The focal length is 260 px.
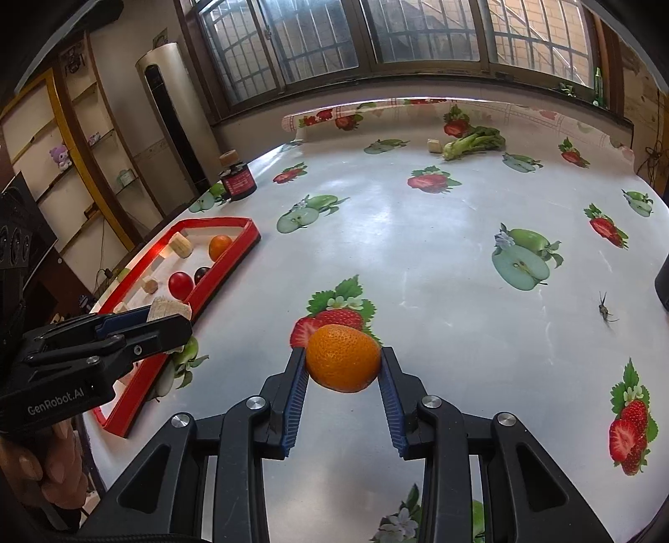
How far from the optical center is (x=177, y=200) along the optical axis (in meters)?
1.85

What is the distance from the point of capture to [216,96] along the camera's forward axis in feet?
4.89

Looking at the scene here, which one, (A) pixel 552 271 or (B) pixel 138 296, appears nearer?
(A) pixel 552 271

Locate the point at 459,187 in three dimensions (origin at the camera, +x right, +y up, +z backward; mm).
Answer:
(157, 133, -298)

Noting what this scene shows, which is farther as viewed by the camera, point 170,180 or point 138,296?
point 170,180

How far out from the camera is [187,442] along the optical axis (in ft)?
0.18

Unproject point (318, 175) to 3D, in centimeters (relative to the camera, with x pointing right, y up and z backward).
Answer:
(-4.0, 19.3, -41.4)

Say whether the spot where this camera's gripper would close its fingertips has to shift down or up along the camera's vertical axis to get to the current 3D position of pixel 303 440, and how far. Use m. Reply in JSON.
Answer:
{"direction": "down", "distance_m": 0.063}

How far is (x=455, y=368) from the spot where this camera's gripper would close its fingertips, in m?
0.08

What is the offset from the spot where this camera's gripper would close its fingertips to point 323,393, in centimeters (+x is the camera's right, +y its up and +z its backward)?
(-1.3, -3.6, -3.7)

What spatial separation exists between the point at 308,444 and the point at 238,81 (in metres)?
2.43

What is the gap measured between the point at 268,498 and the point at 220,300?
0.20 m

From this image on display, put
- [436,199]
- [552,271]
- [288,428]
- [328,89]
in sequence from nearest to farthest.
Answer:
1. [288,428]
2. [552,271]
3. [436,199]
4. [328,89]

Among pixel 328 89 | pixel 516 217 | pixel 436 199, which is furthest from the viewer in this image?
pixel 328 89

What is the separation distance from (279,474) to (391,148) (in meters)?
0.52

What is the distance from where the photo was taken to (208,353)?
0.691ft

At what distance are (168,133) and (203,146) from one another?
1.066 ft

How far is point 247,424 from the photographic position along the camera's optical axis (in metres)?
0.07

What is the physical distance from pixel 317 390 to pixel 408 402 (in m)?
0.10

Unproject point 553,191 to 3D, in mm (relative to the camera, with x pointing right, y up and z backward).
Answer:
(305, 138, -256)

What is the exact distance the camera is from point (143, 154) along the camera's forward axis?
4.814ft

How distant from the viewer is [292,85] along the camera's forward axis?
1314 mm

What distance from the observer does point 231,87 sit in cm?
153.2

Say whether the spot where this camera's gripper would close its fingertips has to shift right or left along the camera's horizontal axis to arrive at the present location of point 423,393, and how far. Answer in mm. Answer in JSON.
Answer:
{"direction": "right", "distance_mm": 29}

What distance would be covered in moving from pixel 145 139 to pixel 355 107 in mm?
2134

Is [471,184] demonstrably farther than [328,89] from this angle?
No

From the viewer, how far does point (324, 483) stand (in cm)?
12.3
